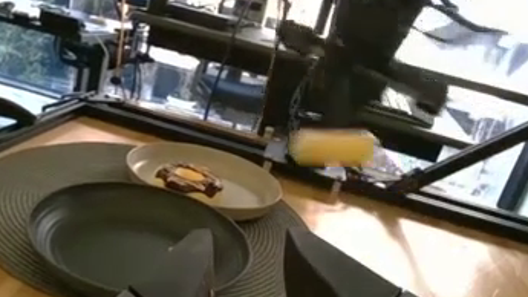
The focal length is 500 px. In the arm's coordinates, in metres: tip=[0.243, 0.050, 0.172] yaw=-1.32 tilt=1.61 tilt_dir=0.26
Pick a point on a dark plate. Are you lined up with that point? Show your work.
Dark plate: pixel (107, 224)
Spot straight below the gripper: below the image
Offset right in the image ≈ -0.066 m
Offset up in the image ≈ 0.338 m
Image right, in the arm's axes = (cos(yaw), sin(yaw)) = (cos(-1.32), sin(-1.32)) = (0.248, -0.969)
Image up, in the arm's axes = (-sin(yaw), cos(yaw)) = (0.969, 0.248)
Move = offset right × image right + offset up × image up = -0.066 × (0.248, -0.969) + 0.338 × (0.969, 0.248) = (0.311, 0.148) m
New position = tip + move = (0.243, 0.050) + (0.311, 0.148) = (0.554, 0.198) m
Length of the move = √(0.311² + 0.148²) = 0.344 m
Lined up (within 0.02 m)? 0.344 ≥ 0.02, so no
